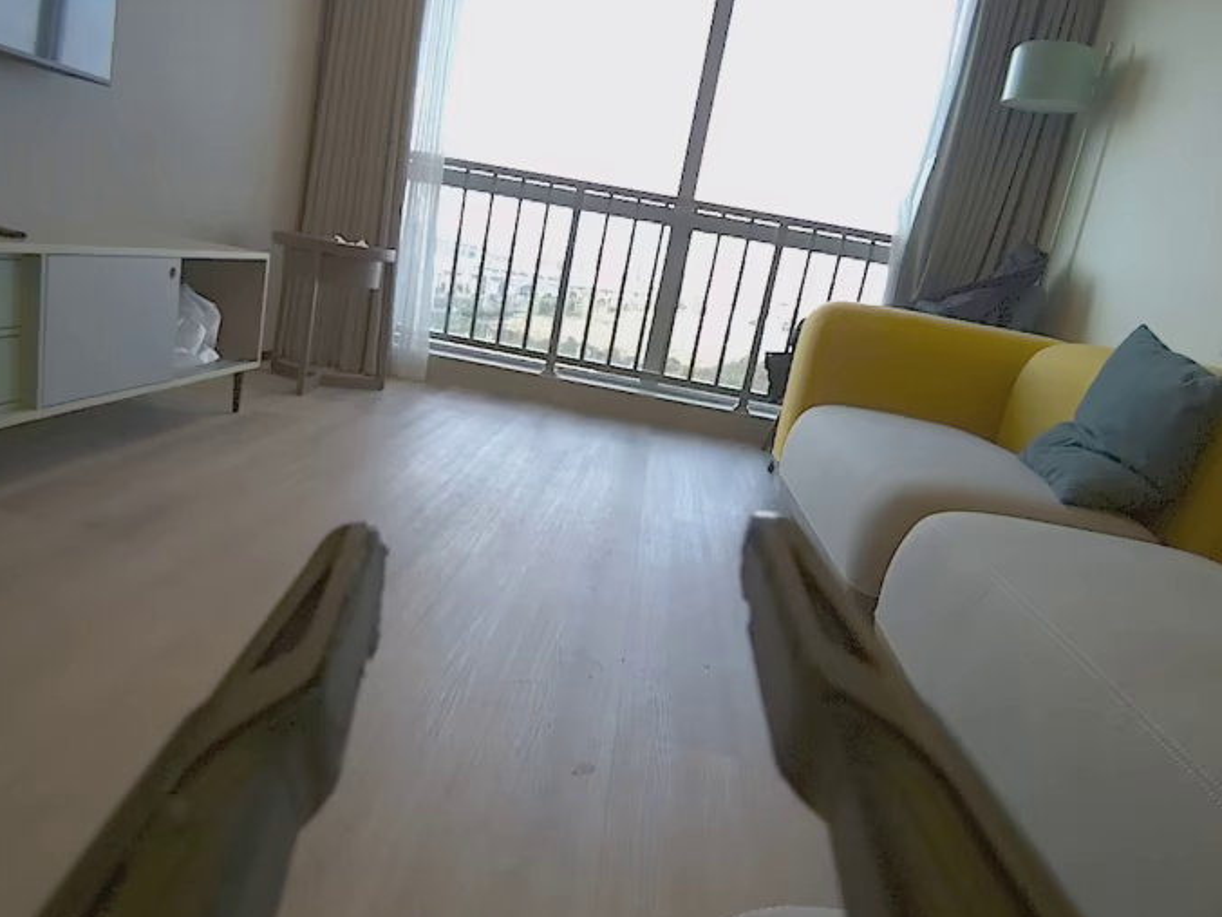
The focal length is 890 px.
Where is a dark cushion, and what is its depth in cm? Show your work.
Location: (1114, 460)
Opposite edges: (1075, 505), (1199, 366)
Size in the image = √((1199 − 1075)² + (505 − 366)²) = 186 px
Real size ≈ 33.2 cm
Depth = focal length × real size ÷ size in the image = 890 × 33.2 ÷ 186 = 158.9 cm
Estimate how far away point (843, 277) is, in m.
3.426
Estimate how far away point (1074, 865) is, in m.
0.828
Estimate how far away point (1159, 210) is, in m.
2.466
